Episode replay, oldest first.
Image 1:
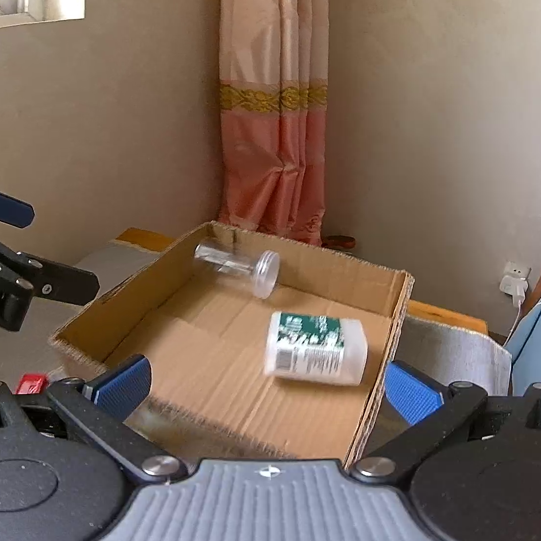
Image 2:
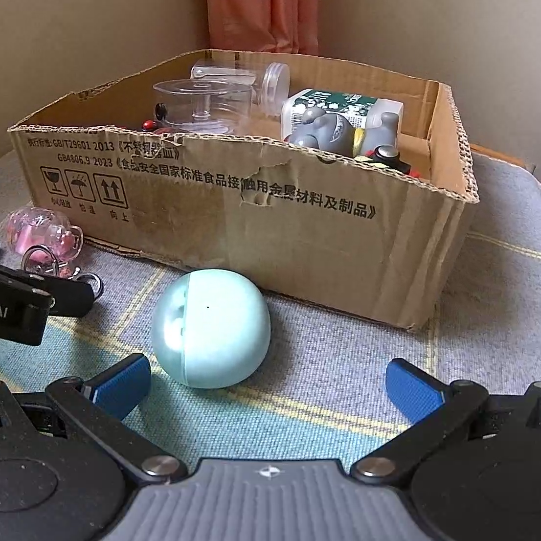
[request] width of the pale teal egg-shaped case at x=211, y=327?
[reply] ~5.0 cm
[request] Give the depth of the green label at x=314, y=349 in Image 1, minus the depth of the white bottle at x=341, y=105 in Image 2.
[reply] 5.5 cm
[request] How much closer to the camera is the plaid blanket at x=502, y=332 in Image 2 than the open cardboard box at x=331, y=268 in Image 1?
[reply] 23.7 cm
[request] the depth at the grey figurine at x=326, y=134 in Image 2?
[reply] ~19.5 cm
